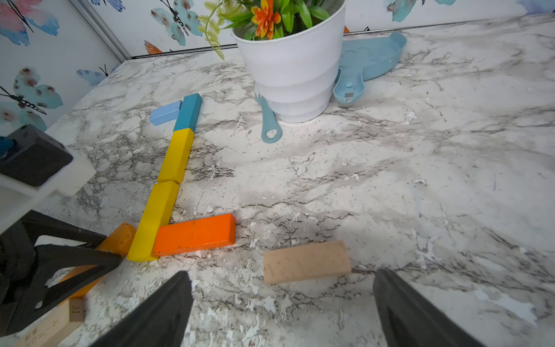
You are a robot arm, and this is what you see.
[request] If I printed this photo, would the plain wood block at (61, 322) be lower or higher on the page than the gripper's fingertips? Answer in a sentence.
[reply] The plain wood block at (61, 322) is lower in the photo.
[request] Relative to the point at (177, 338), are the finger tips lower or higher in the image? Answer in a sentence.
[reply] In the image, the finger tips appear higher than the point at (177, 338).
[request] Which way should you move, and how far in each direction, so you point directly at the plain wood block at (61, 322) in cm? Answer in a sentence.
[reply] To center the plain wood block at (61, 322) on the tool axis, the gripper moves 21.7 centimeters left and 12.3 centimeters down.
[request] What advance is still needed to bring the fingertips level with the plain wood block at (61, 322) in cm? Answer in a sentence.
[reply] The fingertips would draw even with the plain wood block at (61, 322) after a forward move of 4.6 centimeters.
